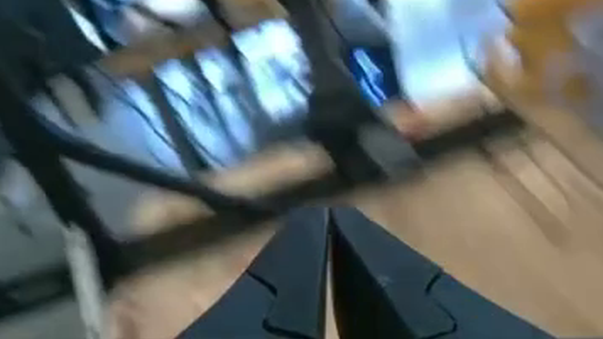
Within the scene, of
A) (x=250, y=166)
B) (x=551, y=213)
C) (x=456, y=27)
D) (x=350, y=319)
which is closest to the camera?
(x=350, y=319)

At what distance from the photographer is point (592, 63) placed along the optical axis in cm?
41.4

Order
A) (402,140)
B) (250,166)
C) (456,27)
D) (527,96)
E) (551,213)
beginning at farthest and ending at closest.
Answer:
(456,27), (250,166), (402,140), (551,213), (527,96)

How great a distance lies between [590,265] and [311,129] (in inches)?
13.76

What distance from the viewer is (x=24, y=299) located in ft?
2.502

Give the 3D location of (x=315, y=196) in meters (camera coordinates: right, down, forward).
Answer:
(0.017, 0.035, 0.746)

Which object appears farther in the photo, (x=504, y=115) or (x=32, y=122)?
(x=504, y=115)

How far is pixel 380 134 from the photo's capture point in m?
0.768

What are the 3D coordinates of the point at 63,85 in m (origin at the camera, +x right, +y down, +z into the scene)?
(-0.766, -0.272, 1.734)

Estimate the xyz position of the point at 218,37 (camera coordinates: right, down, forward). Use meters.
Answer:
(-0.251, -0.398, 1.637)

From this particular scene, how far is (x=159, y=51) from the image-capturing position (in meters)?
1.613

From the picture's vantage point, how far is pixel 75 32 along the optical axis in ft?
5.910

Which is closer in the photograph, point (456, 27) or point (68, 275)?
point (68, 275)

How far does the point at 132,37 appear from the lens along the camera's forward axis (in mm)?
1676

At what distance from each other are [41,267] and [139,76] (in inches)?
36.90

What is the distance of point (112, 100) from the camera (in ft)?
5.727

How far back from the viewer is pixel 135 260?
754 millimetres

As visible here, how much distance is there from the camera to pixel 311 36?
2.285 ft

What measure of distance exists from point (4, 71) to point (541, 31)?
55.3 centimetres

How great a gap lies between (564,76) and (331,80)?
275 millimetres

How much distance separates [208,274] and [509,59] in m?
0.436

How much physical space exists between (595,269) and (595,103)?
183 millimetres
